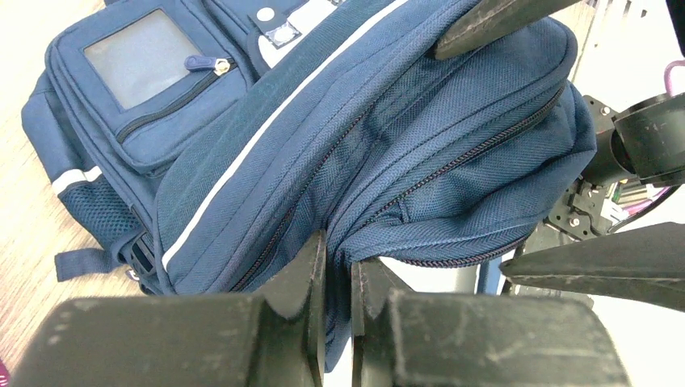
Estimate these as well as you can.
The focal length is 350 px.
Euclidean distance point (85,122) to point (619,240) (centimetres) = 35.4
Euclidean distance point (454,157) to point (147,90) (centimetres) = 27.8
Euclidean distance point (38,189) to point (182,246) (centimetres) = 25.9
